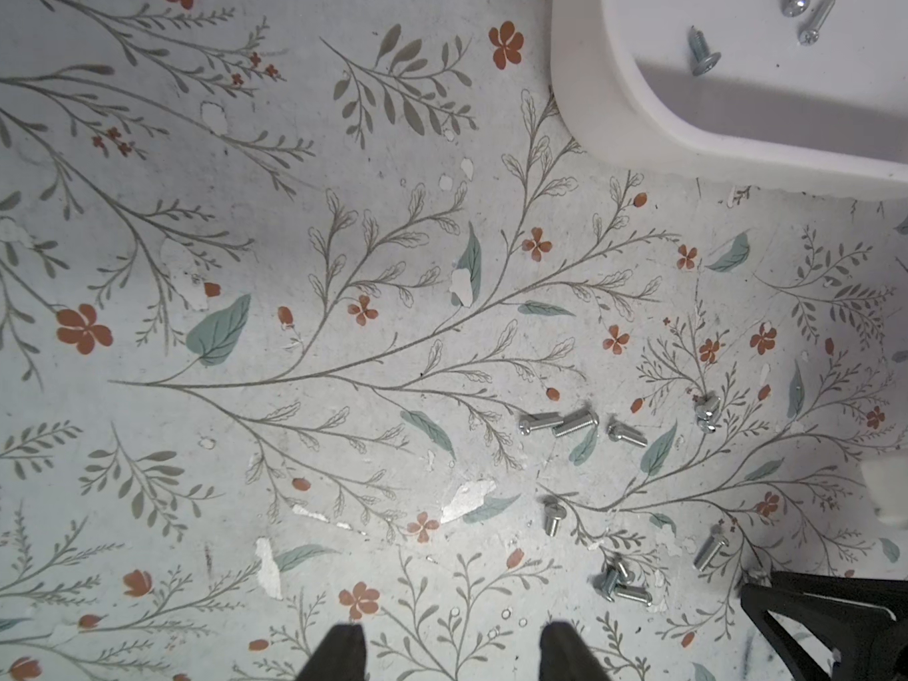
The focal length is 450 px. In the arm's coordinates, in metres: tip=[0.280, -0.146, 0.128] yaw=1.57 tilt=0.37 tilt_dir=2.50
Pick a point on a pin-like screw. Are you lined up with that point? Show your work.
Pin-like screw: pixel (621, 434)
Spot straight below the gripper: (402, 461)
Error right in the picture ≈ 0.111 m
Error up in the picture ≈ 0.007 m
Picture right, in the arm's axes = (cos(yaw), sin(yaw)) = (cos(1.57), sin(1.57)) = (0.001, 1.000)
Picture up, in the arm's axes = (-sin(yaw), cos(yaw)) = (-1.000, 0.001)
Move = error right · picture right + error up · picture up = 0.111 · (0.001, 1.000) + 0.007 · (-1.000, 0.001) = (-0.007, 0.111) m
New position = tip + move = (0.280, -0.146) + (-0.007, 0.111) = (0.273, -0.035) m
Distance to move = √((-0.007)² + 0.111²) = 0.111 m
Lined up (within 0.02 m)? 0.111 ≥ 0.02, so no
